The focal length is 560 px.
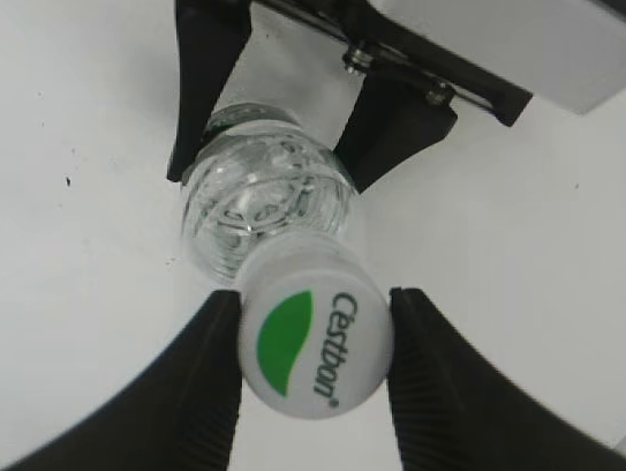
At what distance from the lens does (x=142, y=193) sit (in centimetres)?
25.2

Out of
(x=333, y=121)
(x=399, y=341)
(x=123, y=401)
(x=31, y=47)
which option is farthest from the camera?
(x=333, y=121)

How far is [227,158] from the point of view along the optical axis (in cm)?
17.4

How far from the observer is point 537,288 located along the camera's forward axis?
1.058ft

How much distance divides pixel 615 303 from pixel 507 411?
1.015 feet

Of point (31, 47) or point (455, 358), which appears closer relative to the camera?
point (455, 358)

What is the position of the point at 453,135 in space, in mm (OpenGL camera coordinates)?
(74, 52, -295)

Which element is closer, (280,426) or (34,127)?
(34,127)

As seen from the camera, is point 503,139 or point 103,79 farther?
point 503,139

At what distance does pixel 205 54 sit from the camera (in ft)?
0.547

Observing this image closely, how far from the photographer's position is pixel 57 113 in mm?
236

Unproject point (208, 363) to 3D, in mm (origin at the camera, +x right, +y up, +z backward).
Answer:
(-17, -20, -90)

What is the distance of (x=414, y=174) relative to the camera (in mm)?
294

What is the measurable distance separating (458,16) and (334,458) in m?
0.263

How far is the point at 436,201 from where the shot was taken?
0.982 ft

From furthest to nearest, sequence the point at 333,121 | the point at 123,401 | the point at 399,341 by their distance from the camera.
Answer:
the point at 333,121, the point at 399,341, the point at 123,401

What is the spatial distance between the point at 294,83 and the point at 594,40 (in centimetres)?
17.5

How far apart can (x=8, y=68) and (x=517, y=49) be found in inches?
7.89

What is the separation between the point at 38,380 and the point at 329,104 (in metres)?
0.188

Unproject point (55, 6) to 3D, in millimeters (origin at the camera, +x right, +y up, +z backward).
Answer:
(-105, 94, -233)

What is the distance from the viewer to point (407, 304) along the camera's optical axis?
10.9cm

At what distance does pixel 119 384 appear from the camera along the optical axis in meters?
0.274

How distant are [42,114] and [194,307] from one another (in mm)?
108
